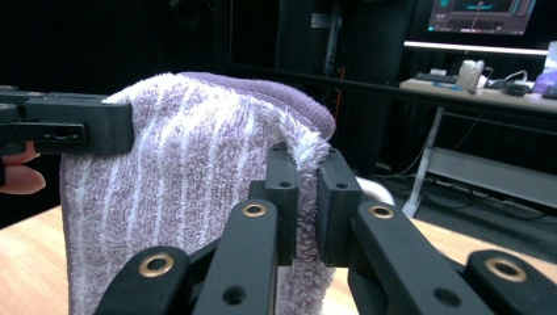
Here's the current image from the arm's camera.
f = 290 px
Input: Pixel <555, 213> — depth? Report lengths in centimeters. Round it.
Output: I'd say 161 centimeters.
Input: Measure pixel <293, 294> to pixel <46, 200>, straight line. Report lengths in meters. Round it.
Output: Looks like 1.28 meters.
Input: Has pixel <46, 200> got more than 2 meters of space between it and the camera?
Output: No
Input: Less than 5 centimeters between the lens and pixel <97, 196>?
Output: No
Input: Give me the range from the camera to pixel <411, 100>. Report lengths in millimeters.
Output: The depth is 1004 millimeters.
